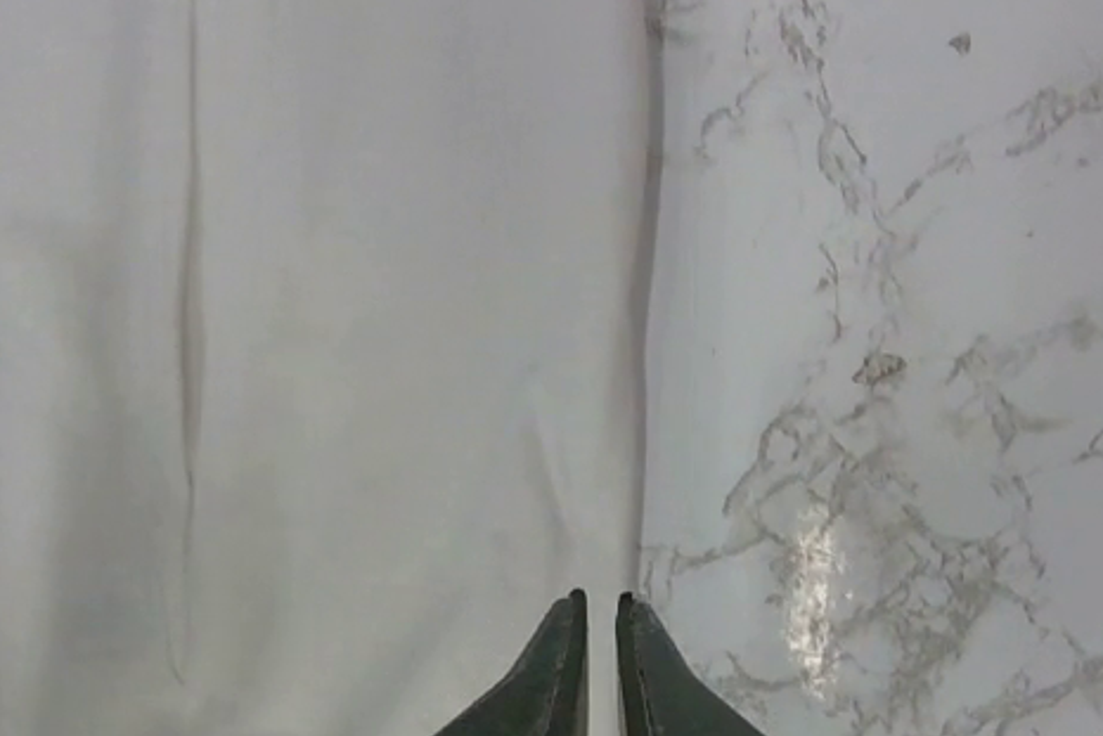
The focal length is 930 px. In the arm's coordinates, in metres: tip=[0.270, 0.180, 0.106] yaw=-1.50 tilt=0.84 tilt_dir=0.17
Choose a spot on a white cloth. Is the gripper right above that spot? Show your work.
White cloth: at (252, 216)
Going straight down, the gripper lands at: (644, 561)
Offset right in the image: about -0.103 m
Offset up in the image: about 0.091 m
Image right, in the arm's axes = (cos(yaw), sin(yaw)) = (cos(-1.50), sin(-1.50)) = (0.071, -0.997)
Image up, in the arm's axes = (-sin(yaw), cos(yaw)) = (0.997, 0.071)
Move = offset right * image right + offset up * image up = -0.103 * (0.071, -0.997) + 0.091 * (0.997, 0.071) = (0.083, 0.109) m
Goal = tip + move = (0.270, 0.180) + (0.083, 0.109) = (0.353, 0.289) m
Length of the move = sqrt(0.083^2 + 0.109^2) = 0.137 m
Lined up (within 0.02 m)? 0.137 >= 0.02, so no
